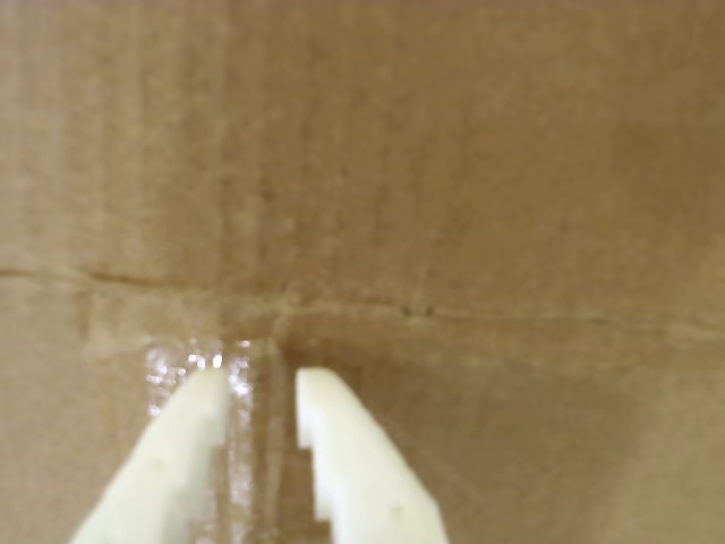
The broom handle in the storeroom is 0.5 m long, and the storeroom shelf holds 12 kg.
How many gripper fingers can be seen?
Two fingers
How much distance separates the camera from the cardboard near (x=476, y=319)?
10.9 cm
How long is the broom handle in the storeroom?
0.5 m
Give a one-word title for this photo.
Cardboard
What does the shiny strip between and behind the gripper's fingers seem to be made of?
It seems to be made of clear plastic tape.
